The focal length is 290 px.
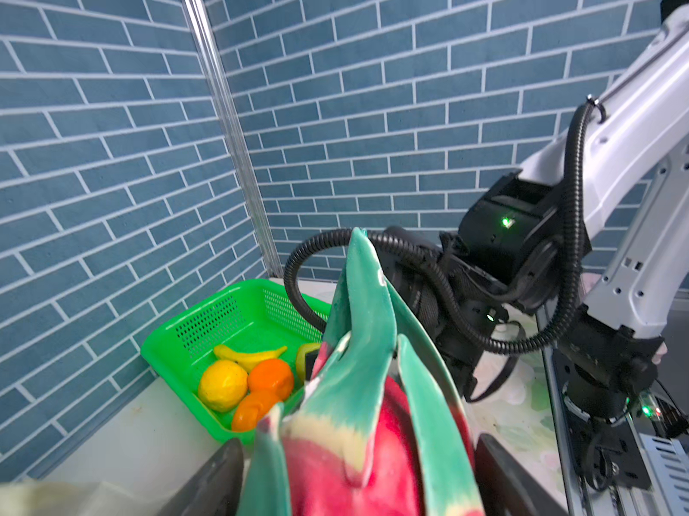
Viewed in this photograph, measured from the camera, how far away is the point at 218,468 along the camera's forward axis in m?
0.08

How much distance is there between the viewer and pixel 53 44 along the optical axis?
500mm

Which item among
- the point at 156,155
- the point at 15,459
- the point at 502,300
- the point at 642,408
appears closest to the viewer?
the point at 502,300

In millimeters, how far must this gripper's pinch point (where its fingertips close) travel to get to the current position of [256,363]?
487

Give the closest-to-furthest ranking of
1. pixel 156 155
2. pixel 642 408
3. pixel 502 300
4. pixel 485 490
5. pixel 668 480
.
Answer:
pixel 485 490 < pixel 502 300 < pixel 668 480 < pixel 642 408 < pixel 156 155

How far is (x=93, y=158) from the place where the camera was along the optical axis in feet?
1.78

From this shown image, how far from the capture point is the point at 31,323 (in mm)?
465

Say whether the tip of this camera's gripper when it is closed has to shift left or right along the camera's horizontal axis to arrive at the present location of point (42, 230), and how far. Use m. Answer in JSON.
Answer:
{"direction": "left", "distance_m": 0.476}

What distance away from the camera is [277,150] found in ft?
2.58

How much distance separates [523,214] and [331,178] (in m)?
0.60

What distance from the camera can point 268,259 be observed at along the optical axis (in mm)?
940

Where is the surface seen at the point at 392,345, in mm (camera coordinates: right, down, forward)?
(16, 27, 92)

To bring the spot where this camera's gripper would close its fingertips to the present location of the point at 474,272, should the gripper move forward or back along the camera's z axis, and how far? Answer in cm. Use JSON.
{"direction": "forward", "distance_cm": 9.8}

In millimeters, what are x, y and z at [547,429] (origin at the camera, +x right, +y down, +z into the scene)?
(283, 223, 374)

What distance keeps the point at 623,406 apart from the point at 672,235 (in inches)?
8.83

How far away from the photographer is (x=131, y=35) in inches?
23.56

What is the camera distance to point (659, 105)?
185mm

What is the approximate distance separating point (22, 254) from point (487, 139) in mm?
805

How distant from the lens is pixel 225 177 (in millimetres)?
801

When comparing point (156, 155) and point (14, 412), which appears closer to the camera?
point (14, 412)

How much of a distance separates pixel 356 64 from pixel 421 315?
1.974ft

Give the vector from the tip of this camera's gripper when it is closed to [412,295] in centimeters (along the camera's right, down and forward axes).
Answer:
(3.7, -3.7, 7.8)

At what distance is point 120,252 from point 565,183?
0.69 metres

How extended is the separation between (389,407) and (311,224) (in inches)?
30.70

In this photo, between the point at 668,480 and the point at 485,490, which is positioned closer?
the point at 485,490

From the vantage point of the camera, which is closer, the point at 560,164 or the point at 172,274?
the point at 560,164

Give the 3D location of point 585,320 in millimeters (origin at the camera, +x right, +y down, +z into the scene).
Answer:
(287, 70, 327)
